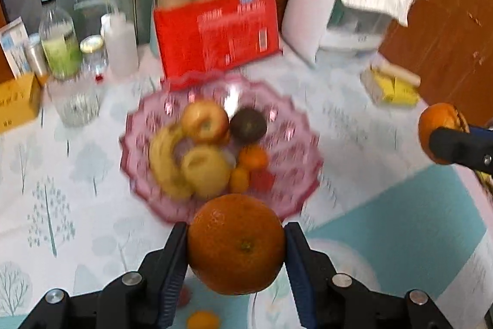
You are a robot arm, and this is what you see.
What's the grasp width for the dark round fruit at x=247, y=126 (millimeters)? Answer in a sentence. The real width of the dark round fruit at x=247, y=126 is roughly 55 mm.
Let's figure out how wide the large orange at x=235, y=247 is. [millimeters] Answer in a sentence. The real-world width of the large orange at x=235, y=247 is close to 41 mm.
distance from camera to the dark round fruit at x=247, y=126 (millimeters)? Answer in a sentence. The camera's distance to the dark round fruit at x=247, y=126 comes out to 359 mm.
